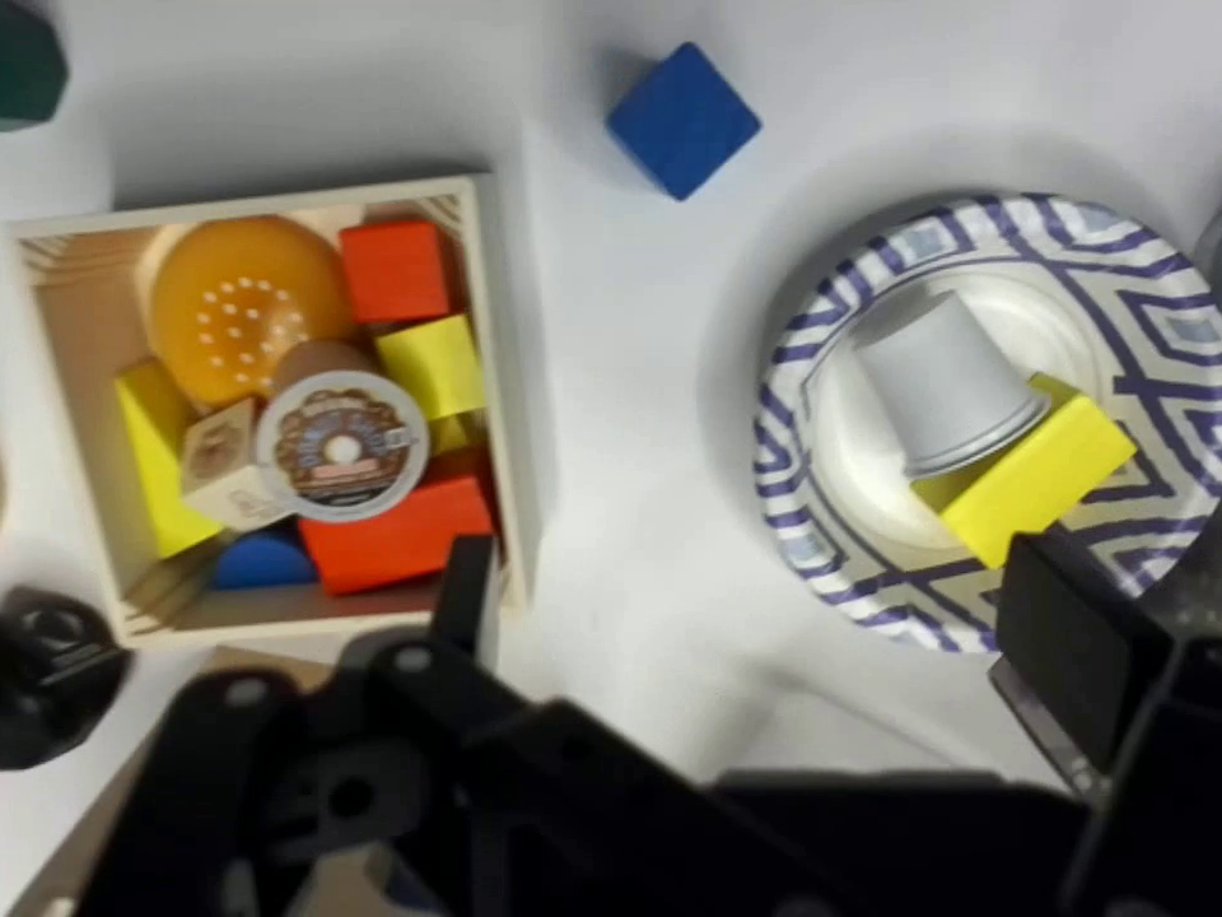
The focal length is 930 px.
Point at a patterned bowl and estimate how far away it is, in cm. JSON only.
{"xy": [1186, 320], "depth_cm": 28.6}
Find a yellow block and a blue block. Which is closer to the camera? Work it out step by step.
Yellow block: pixel (1048, 478), depth ≈ 30.2 cm
Blue block: pixel (682, 120), depth ≈ 24.7 cm
Depths: 24.7 < 30.2
Closer: blue block
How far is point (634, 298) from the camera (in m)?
0.321
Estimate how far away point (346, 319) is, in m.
0.307
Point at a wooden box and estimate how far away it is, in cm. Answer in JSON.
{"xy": [495, 381], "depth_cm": 26.8}
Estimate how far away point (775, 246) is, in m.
0.315
